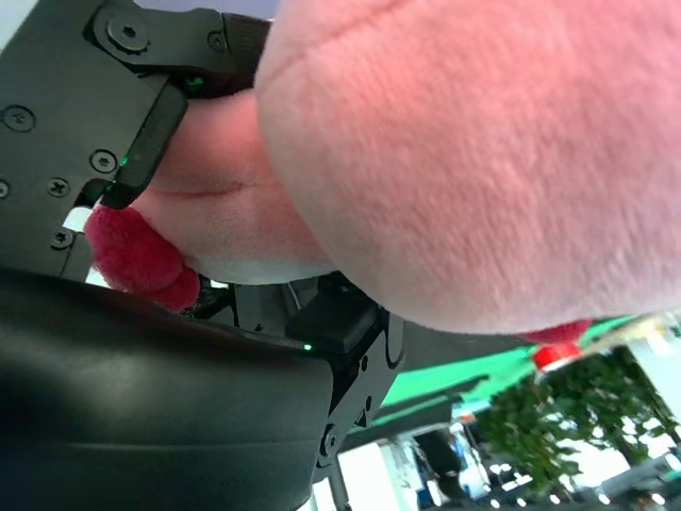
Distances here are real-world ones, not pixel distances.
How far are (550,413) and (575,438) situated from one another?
0.23 metres

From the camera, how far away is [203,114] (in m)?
0.09

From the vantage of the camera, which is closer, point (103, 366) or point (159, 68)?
point (103, 366)

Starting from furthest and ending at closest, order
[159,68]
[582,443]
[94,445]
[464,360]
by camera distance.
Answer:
[582,443]
[464,360]
[159,68]
[94,445]

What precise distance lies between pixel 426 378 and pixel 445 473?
223.6 centimetres

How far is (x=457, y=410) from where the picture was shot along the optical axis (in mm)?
1237

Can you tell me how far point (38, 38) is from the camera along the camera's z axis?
62 millimetres

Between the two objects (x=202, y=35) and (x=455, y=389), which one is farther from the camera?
(x=455, y=389)

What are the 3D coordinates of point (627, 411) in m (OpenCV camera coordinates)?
(1.978, 1.066, 2.890)

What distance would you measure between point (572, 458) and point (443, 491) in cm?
119.0

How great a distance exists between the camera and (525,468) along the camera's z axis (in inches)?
127.73

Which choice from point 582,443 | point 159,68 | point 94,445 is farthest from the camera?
point 582,443

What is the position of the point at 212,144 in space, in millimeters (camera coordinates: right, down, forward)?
(-27, -23, 86)

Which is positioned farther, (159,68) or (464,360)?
(464,360)

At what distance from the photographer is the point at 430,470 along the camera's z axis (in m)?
2.67

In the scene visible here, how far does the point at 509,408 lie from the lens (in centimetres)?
330.4

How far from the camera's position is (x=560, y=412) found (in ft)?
10.25

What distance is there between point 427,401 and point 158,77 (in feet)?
3.39

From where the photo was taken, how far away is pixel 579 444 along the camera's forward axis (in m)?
3.07

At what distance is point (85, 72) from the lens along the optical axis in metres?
0.06

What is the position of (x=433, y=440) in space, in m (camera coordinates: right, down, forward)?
(0.589, 1.189, 2.734)

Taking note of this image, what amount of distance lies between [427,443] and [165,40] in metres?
3.00

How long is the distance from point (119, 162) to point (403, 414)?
3.535 ft
